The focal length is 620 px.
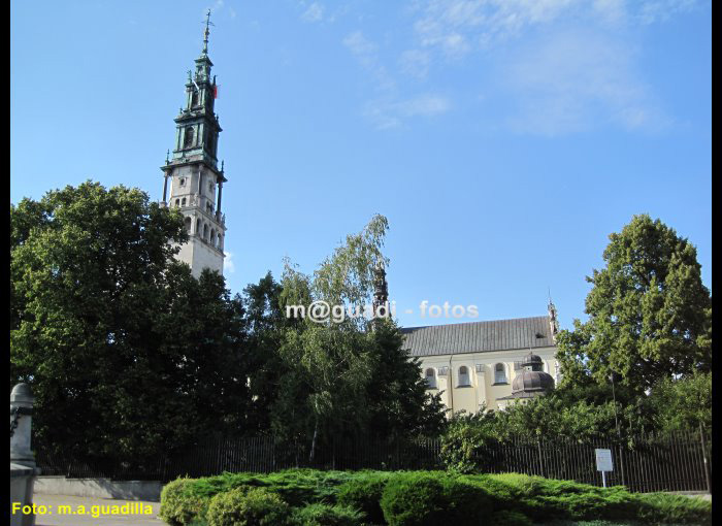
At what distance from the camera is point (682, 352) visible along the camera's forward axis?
2998cm

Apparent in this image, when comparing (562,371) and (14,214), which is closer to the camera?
(14,214)

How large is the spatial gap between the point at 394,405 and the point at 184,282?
10.1 m

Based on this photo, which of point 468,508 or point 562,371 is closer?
point 468,508

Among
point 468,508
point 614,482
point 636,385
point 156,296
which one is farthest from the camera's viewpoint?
point 636,385

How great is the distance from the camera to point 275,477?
14.2 meters

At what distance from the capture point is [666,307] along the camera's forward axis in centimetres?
3083

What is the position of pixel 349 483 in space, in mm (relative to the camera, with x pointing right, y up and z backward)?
(-260, -4828, -13531)

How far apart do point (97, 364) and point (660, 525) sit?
18157 millimetres

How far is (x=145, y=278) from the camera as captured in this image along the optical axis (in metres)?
25.1

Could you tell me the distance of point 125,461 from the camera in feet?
72.6

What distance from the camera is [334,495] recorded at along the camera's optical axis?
1372 cm

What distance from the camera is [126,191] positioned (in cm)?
2644

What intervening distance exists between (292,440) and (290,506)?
967 cm

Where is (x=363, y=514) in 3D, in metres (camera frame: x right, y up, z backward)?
(0.05, -5.11, -12.56)

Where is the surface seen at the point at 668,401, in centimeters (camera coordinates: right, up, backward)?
(1358, -612, -2722)

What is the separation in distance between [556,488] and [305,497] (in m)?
6.01

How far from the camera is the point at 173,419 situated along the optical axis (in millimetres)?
22172

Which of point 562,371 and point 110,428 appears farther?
point 562,371

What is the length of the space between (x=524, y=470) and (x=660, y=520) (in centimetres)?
704

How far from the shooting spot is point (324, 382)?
22.6 m

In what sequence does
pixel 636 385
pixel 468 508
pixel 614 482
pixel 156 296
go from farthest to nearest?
pixel 636 385, pixel 156 296, pixel 614 482, pixel 468 508

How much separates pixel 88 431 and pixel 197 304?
6307 millimetres
